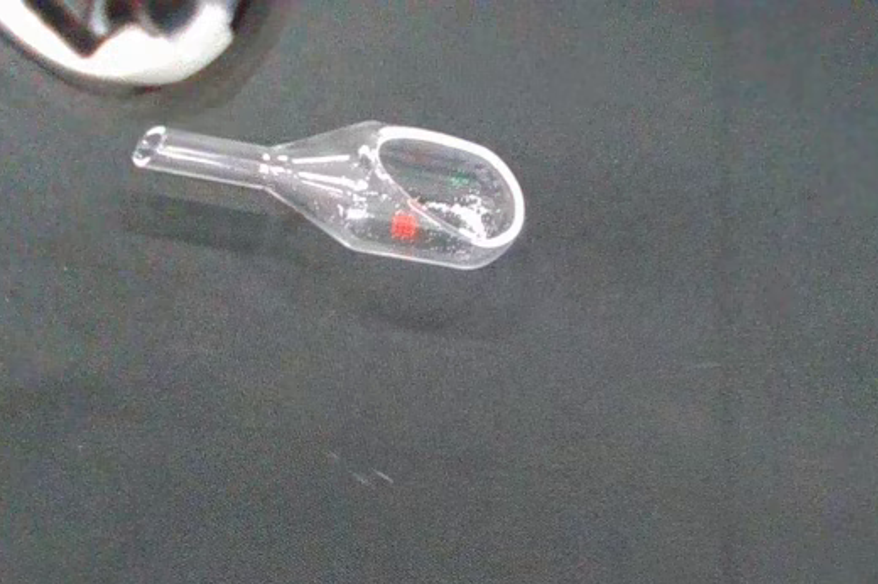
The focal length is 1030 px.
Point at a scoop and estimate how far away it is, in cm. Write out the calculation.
Location: (404, 193)
Edge pixels: (137, 146), (521, 213)
Apparent size = √((521 - 137)² + (213 - 146)²) = 390 px
Physical size ≈ 10.8 cm
Depth = focal length · physical size / apparent size = 1030 · 10.8 / 390 = 28.5 cm
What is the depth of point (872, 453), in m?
0.31
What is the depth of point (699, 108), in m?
0.35
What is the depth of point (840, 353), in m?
0.32
